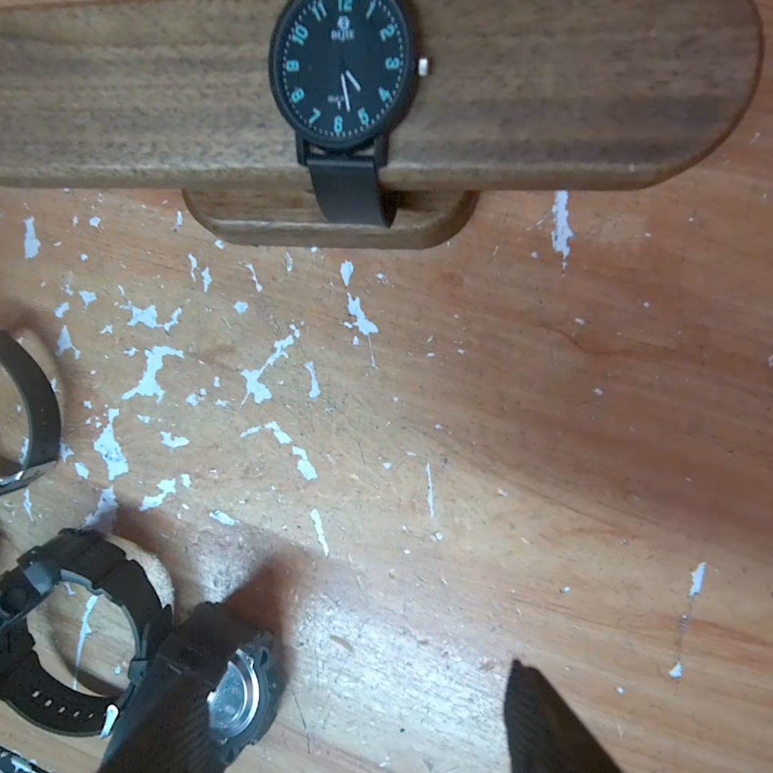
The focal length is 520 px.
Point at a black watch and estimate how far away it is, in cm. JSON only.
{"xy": [346, 65], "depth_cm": 13.5}
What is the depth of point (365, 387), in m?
0.22
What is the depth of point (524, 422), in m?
0.21
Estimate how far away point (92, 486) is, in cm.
25.0
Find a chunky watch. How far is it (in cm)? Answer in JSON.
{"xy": [238, 698], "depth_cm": 20.5}
